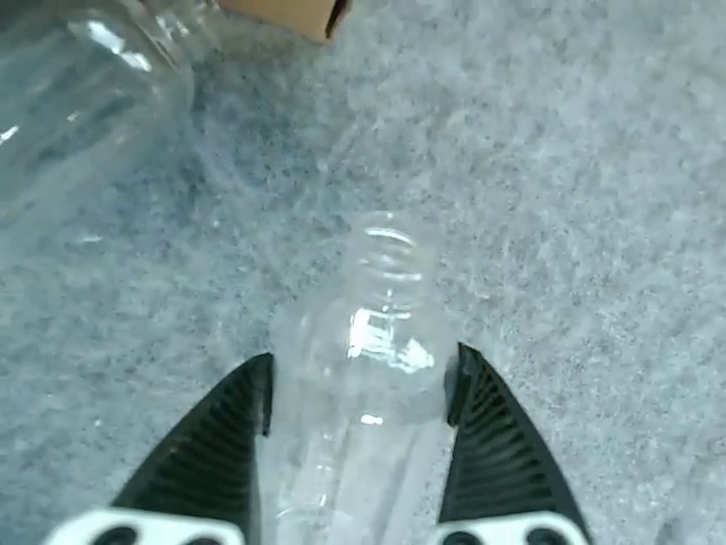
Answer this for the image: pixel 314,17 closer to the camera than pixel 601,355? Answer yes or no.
yes

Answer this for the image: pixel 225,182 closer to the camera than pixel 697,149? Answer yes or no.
yes

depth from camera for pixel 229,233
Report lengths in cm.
16.5 cm

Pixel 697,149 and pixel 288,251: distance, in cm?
16.0 cm

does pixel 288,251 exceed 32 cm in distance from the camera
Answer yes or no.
no

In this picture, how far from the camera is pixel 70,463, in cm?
16.2 cm

